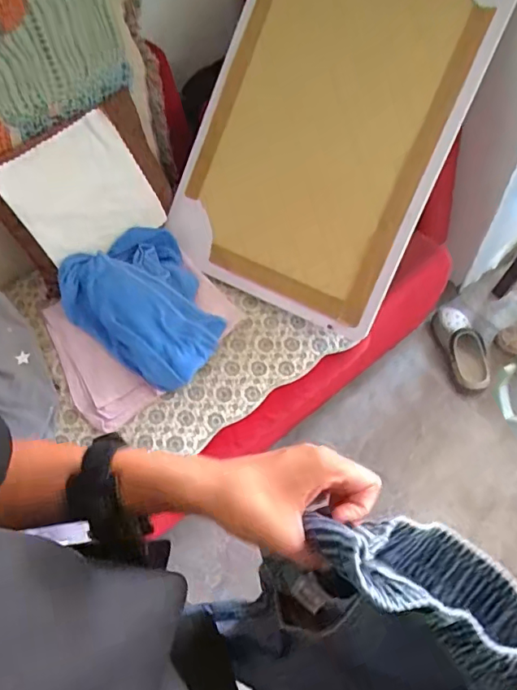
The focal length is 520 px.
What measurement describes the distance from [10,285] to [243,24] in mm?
786

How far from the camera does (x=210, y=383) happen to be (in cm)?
107.6

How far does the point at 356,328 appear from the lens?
3.564 ft

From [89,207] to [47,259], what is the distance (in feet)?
0.487

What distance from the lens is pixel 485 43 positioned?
3.012 ft

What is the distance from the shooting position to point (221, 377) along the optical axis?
1.084 metres

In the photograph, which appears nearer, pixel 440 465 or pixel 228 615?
pixel 228 615

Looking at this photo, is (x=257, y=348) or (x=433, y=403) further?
(x=433, y=403)

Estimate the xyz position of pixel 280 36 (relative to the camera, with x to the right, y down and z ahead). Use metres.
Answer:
(0.038, -0.542, 0.911)

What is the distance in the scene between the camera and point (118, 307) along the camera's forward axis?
41.84 inches

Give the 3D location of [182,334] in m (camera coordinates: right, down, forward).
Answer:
(-0.155, -0.021, 1.056)

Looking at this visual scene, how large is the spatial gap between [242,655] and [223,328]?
61.7 centimetres

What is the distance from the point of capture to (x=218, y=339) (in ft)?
3.640

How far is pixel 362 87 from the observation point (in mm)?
1011

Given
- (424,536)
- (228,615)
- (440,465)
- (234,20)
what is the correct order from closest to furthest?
(424,536) → (228,615) → (234,20) → (440,465)

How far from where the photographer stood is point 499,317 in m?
1.629

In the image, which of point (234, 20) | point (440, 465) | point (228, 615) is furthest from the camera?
point (440, 465)

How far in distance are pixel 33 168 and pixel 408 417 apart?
44.12 inches

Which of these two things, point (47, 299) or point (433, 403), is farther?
point (433, 403)

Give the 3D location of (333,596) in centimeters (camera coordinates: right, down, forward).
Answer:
(5.4, 17.9, 37.1)

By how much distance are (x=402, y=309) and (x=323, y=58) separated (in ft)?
1.824

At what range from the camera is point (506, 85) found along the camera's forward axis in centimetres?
114.1

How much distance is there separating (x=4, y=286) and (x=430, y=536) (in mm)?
1144
